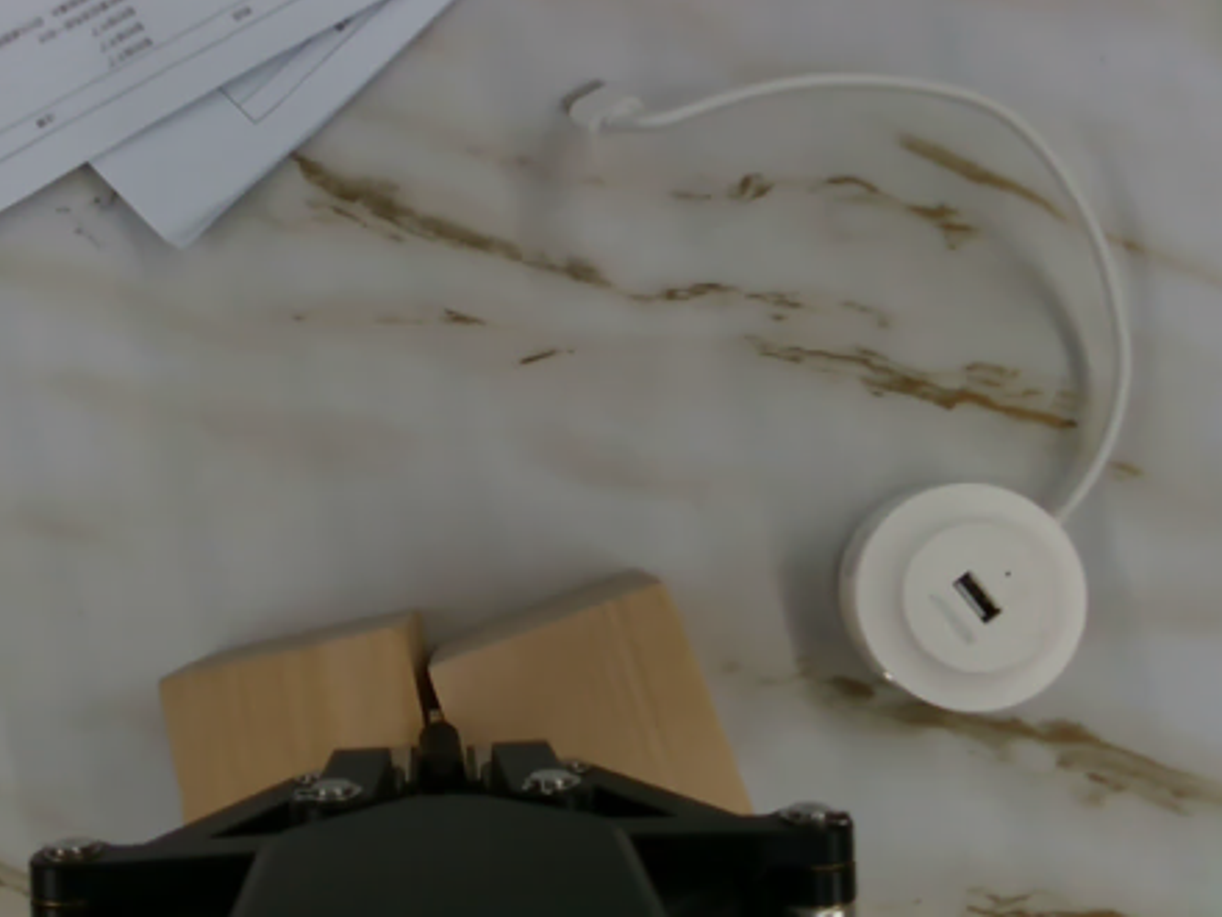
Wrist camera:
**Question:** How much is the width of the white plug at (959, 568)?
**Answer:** 6.1 cm.

